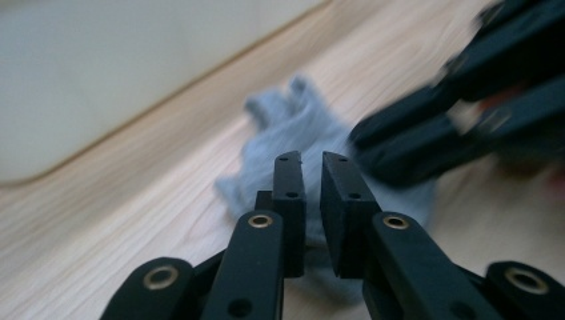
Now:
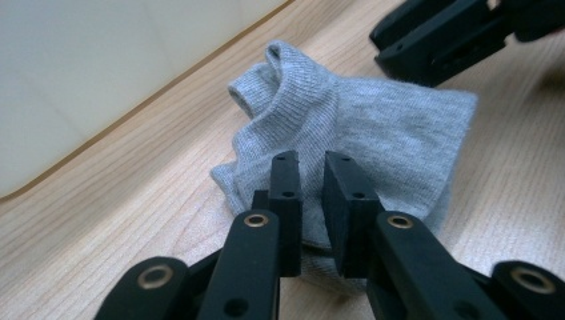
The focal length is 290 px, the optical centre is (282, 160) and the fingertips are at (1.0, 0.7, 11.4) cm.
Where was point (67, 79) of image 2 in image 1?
[100, 73]
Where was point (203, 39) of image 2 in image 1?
[224, 44]
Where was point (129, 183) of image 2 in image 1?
[147, 175]
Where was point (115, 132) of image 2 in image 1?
[135, 125]
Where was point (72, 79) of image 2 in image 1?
[105, 73]
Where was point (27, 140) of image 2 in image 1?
[59, 126]
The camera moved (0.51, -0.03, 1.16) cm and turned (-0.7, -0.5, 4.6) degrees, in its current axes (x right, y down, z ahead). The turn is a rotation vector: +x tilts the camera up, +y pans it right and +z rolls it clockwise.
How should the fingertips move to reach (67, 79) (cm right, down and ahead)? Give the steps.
Same point in image 1: (100, 73)
Lens distortion: small
Corrected for the turn = (100, 73) rotated by (0.7, 0.5, -4.6) degrees = (96, 84)
Parallax in x = 96 − 67 = 29 px
Pixels from centre = 96 − 282 = -186 px
Depth = (focal length × move right − pixels from centre × move ahead) ÷ parallax = (290 × 0.51 − (-186) × 1.16) ÷ 29 = (147.9 − (-215.76)) ÷ 29 = 363.66 ÷ 29 = 12.5 cm
Right of the camera ≈ -9.4 cm
Down from the camera ≈ -3.6 cm
From the fingertips = (right, down, depth) − fingertips = (-9.4, -3.6, 12.5) − (1.0, 0.7, 11.4) = (-10.4, -4.3, 1.1) cm
Between the fingers? no
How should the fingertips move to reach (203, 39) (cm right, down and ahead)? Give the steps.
Same point in image 1: (224, 44)
Lens distortion: small
Corrected for the turn = (224, 44) rotated by (0.7, 0.5, -4.6) degrees = (217, 45)
Parallax in x = 217 − 203 = 14 px
Pixels from centre = 217 − 282 = -65 px
Depth = (focal length × move right − pixels from centre × move ahead) ÷ parallax = (290 × 0.51 − (-65) × 1.16) ÷ 14 = (147.9 − (-75.4)) ÷ 14 = 223.3 ÷ 14 = 16.0 cm
Right of the camera = (x − centre x) × depth ÷ focal length = (203 − 282) × 16.0 ÷ 290 = -4.4 cm
Down from the camera = (y − centre y) × depth ÷ focal length = (39 − 160) × 16.0 ÷ 290 = -6.7 cm
From the fingertips = (right, down, depth) − fingertips = (-4.4, -6.7, 16.0) − (1.0, 0.7, 11.4) = (-5.4, -7.4, 4.6) cm
Between the fingers? no
